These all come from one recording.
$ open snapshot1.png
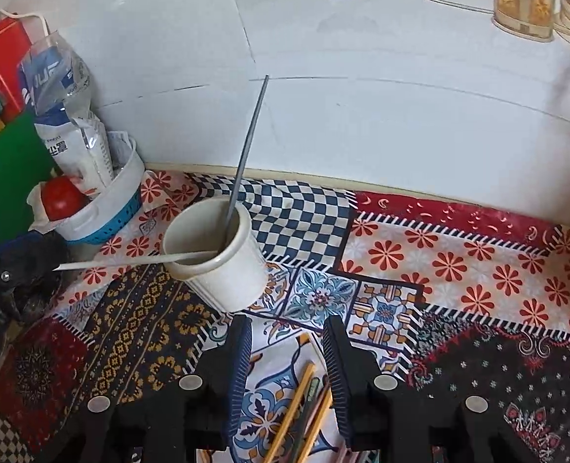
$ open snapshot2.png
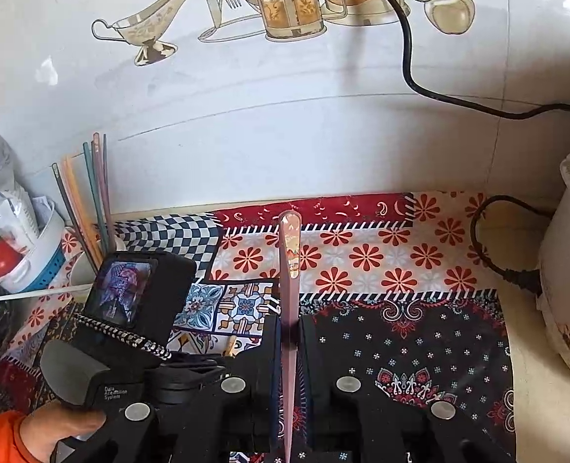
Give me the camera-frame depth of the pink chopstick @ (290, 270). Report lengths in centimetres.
Roughly 10 cm.

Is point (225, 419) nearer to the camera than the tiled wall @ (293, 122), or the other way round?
Point (225, 419).

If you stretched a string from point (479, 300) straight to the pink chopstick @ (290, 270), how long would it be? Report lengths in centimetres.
Roughly 28 cm.

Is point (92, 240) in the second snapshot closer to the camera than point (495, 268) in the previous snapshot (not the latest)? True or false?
False.

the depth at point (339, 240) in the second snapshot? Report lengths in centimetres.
Roughly 38 cm.

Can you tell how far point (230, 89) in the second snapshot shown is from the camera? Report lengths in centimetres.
Roughly 29 cm.

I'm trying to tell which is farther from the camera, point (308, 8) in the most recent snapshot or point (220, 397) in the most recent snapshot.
Point (308, 8) in the most recent snapshot.

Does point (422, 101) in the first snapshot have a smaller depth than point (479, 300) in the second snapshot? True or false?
True.

